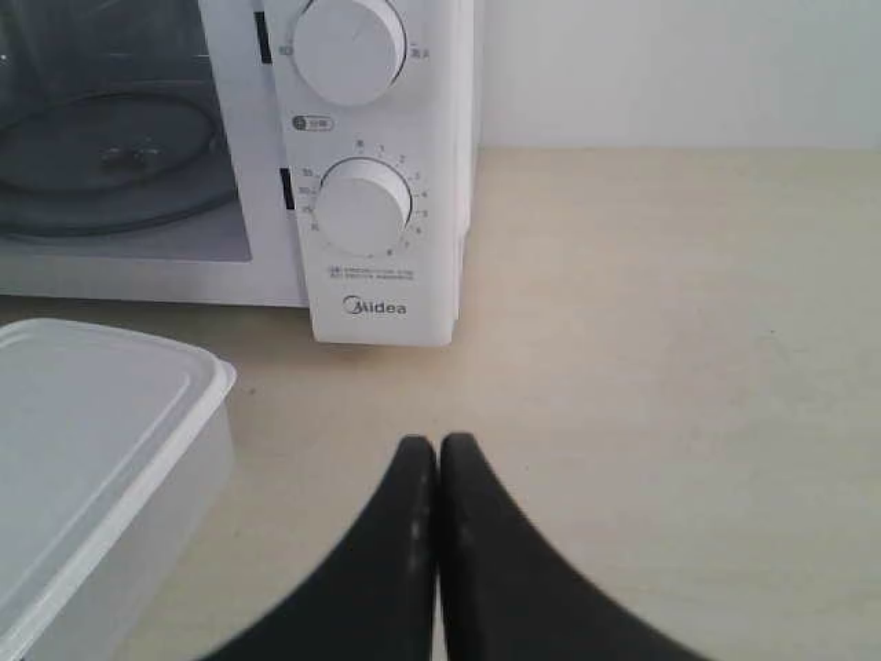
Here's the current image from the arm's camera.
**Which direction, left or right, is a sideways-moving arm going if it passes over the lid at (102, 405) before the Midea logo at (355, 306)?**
right

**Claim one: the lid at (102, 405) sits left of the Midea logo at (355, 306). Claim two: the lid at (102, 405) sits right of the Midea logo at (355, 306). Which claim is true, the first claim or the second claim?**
the first claim

